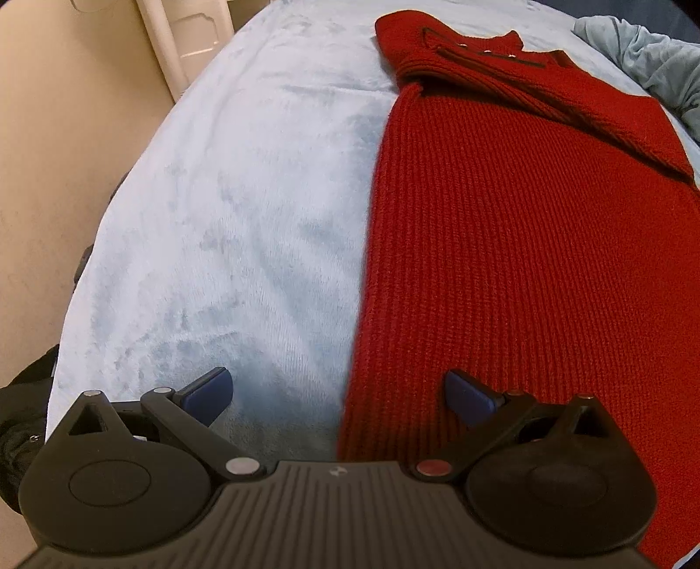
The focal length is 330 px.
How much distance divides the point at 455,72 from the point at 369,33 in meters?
0.202

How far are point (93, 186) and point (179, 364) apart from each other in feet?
2.390

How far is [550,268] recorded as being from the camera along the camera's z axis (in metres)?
0.169

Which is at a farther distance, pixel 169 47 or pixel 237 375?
pixel 169 47

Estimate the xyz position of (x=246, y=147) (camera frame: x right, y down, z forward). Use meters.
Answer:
(-0.074, -0.110, 0.224)

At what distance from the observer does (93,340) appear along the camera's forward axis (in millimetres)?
155

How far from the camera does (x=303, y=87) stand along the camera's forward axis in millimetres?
261

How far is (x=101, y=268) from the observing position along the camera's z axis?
17.8 centimetres

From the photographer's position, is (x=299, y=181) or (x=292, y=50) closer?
(x=299, y=181)

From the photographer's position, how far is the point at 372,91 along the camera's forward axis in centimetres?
25.7

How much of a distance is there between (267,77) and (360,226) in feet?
0.730

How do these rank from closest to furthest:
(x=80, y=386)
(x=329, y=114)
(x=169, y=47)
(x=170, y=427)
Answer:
(x=170, y=427), (x=80, y=386), (x=329, y=114), (x=169, y=47)

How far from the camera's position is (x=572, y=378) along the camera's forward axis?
0.137m

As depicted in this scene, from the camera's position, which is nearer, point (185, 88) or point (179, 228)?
point (179, 228)

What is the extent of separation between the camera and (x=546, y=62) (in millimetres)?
300

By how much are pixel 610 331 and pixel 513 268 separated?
8.0cm

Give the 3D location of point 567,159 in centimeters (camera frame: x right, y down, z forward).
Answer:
(19.7, -11.5, 21.8)

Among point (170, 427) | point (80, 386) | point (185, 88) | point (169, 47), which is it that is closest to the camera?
point (170, 427)

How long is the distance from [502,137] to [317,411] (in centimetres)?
24.4

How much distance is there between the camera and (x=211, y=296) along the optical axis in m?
0.167

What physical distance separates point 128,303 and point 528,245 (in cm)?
24.7

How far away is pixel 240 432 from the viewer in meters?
0.134

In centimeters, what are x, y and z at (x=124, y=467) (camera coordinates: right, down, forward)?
(-4.6, 3.7, 4.9)
